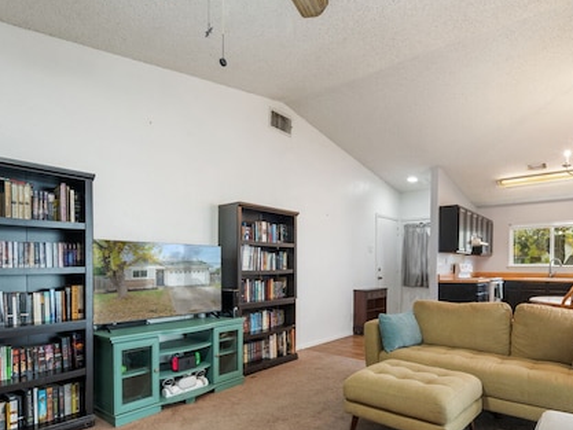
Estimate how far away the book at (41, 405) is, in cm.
242.8
